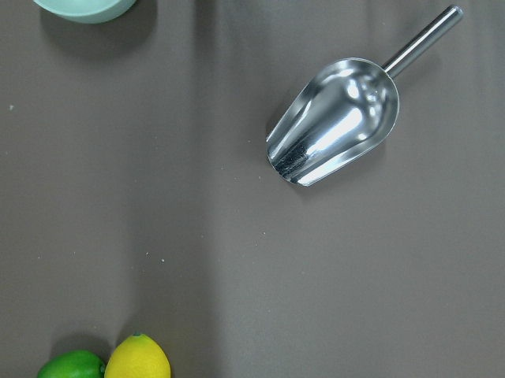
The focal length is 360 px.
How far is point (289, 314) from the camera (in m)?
0.405
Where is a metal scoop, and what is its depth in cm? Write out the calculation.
Pixel: (342, 114)
Endpoints: (340, 60), (396, 117)
Span in pixels = √((396 - 340)² + (117 - 60)²) = 80 px
Real span ≈ 8.1 cm
Distance from the camera = focal length · real span / span in pixels = 360 · 8.1 / 80 = 36.5 cm
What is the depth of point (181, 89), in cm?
41.3
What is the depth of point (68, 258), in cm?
41.0
